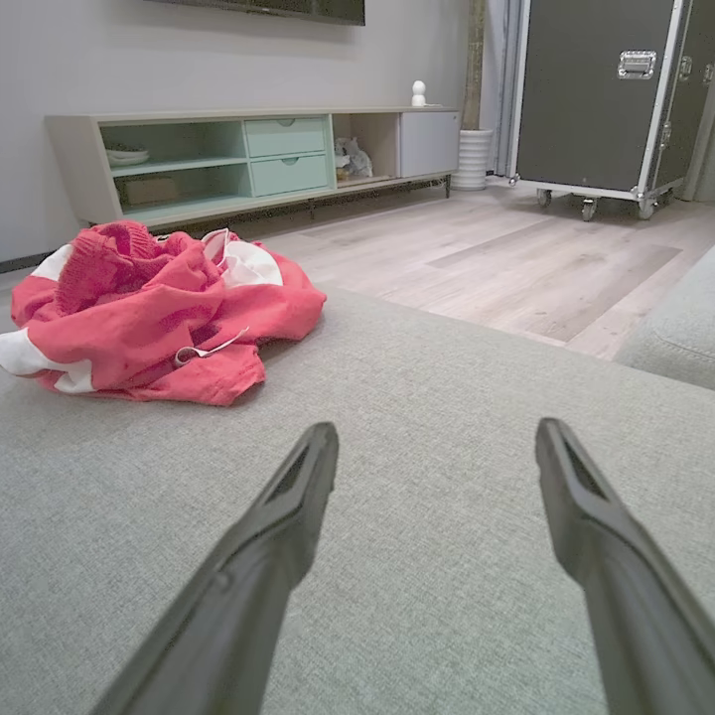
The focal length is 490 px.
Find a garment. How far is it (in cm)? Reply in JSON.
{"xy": [144, 311], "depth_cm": 30.4}
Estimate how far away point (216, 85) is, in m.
2.069
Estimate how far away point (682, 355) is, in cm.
51.8
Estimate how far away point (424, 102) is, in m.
2.853
